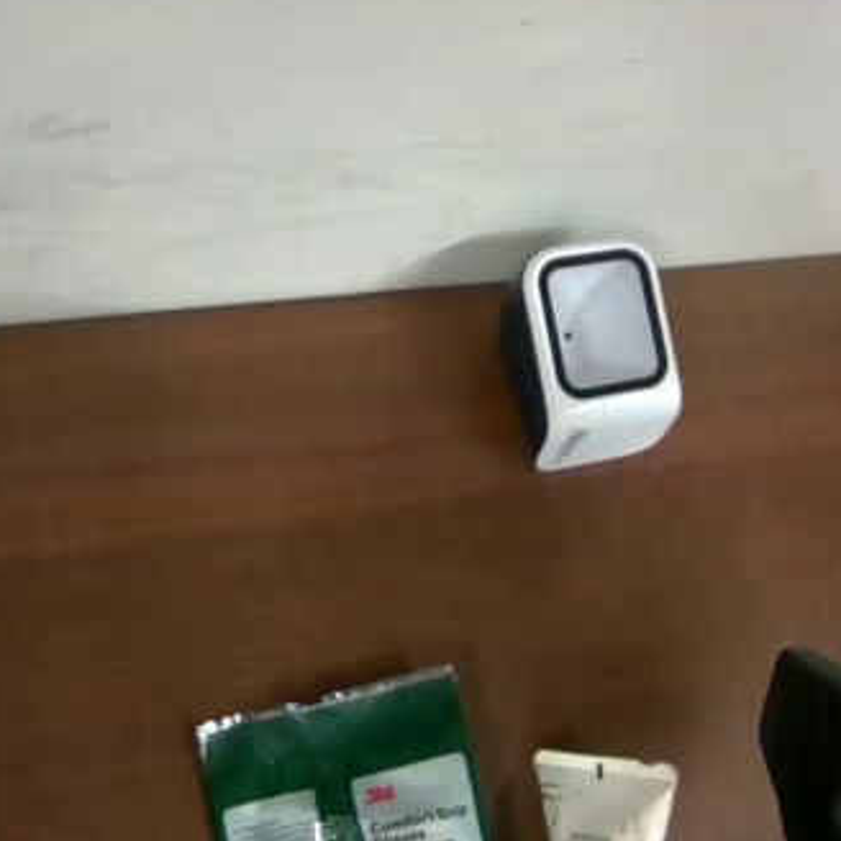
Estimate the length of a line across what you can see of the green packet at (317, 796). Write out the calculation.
Physical size ≈ 14.1 cm
Edges: (211, 819), (475, 764)
Size in pixels = √((475 - 211)² + (819 - 764)²) = 270 px
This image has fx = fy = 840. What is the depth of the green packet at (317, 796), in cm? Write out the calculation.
Depth = focal length · physical size / size in pixels = 840 · 14.1 / 270 = 43.9 cm
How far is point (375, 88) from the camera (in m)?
0.396
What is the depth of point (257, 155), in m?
0.427
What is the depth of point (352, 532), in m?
0.508
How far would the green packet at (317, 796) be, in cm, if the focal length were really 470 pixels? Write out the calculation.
Depth = focal length · physical size / size in pixels = 470 · 14.1 / 270 = 24.5 cm
